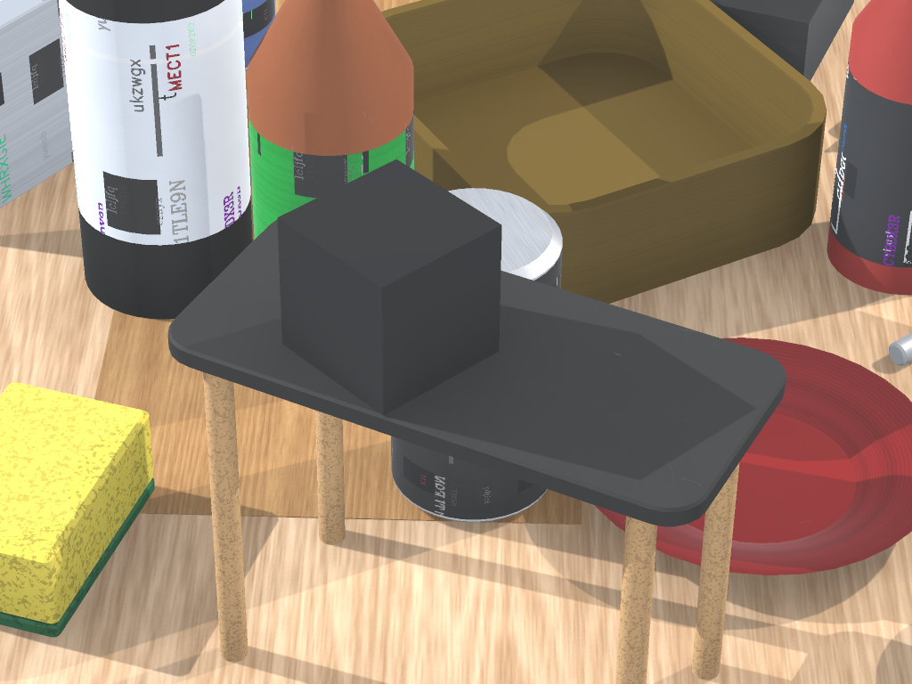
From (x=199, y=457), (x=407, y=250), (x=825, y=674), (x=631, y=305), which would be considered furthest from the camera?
(x=631, y=305)

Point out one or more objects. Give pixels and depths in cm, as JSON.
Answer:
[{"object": "bin", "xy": [618, 127], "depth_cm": 129.3}]

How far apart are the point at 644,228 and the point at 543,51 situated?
7.65 inches

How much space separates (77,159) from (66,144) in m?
0.115

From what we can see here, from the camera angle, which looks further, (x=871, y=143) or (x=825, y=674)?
(x=871, y=143)

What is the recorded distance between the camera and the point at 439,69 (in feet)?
4.286

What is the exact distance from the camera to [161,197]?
113.3 cm

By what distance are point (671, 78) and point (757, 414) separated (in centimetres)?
46.7

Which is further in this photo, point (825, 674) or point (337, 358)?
point (825, 674)

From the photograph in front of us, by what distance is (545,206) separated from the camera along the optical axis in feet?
3.762

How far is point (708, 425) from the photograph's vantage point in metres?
0.883

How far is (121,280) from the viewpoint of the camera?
1165 millimetres

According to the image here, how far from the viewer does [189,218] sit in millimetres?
1143

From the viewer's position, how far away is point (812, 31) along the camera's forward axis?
130.9 centimetres

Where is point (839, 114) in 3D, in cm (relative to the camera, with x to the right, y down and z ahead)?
(18.8, -11.2, 131.1)

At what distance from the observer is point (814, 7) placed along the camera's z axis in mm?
1306

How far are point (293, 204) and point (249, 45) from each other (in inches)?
10.31

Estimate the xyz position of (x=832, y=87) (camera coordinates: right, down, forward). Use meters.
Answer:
(0.188, -0.127, 1.330)
